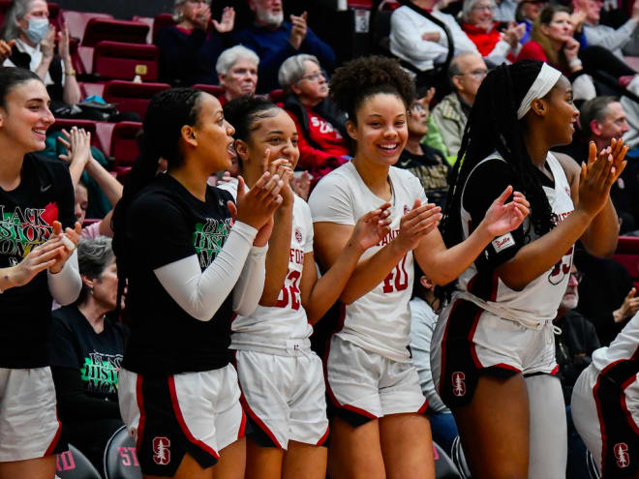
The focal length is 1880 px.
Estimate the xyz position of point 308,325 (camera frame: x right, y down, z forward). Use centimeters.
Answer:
(-4, 29, 632)

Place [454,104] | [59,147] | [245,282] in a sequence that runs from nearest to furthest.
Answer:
[245,282] → [59,147] → [454,104]

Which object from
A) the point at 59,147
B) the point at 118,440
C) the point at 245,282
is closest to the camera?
the point at 245,282

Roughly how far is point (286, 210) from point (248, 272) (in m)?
0.45

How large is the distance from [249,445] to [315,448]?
0.27 m

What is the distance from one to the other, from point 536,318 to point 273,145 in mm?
1105

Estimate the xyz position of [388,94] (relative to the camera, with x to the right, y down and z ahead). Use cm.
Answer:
(25, -53, 688)

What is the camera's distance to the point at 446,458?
7.92 metres

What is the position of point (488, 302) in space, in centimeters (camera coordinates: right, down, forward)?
(59, 22, 657)

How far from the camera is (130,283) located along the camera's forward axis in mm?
5553

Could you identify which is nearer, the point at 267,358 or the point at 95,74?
the point at 267,358

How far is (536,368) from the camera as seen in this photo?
664cm

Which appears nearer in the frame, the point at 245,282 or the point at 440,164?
the point at 245,282

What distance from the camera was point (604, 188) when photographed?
6.18 meters

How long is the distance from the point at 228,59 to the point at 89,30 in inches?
116

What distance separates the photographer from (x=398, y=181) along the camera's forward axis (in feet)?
22.9

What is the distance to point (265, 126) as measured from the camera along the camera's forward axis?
643 cm

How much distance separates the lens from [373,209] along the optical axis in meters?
6.68

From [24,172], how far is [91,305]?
5.93 feet

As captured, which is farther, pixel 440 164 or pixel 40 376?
pixel 440 164

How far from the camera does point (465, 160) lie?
22.5ft

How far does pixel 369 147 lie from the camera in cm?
670

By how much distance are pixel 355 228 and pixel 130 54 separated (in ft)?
28.4
